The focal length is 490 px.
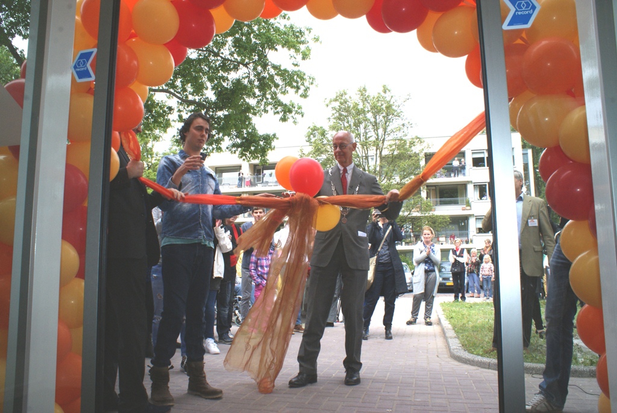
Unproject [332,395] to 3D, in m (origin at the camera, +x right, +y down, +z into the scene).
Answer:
(0.17, 1.34, 3.45)

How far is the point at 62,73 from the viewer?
2.11 metres

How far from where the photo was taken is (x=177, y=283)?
3.26 meters

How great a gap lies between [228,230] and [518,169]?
4839 millimetres

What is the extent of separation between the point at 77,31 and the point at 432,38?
6.80 feet

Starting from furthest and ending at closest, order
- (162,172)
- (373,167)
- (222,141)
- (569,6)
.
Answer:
(373,167)
(222,141)
(162,172)
(569,6)

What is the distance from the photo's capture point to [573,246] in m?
2.23

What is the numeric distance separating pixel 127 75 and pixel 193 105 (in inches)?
319

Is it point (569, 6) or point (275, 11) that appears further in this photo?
point (275, 11)

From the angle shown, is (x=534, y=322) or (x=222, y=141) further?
(x=222, y=141)

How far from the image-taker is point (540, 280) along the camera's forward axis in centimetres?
372

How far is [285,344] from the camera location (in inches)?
137

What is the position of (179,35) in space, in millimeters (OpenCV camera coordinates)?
(-887, -1174, 3338)

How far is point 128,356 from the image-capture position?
277cm

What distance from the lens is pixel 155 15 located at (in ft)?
9.89

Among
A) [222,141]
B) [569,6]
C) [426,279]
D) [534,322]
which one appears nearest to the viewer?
[569,6]

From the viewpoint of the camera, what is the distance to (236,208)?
12.2 feet

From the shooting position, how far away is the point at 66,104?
210 centimetres

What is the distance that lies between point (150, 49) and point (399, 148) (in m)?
21.1

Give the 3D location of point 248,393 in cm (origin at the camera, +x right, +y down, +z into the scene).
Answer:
(-44, 137, 356)

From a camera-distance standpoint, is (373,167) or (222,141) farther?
(373,167)

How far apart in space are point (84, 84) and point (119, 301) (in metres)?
1.24

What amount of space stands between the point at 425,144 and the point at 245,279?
19012 mm
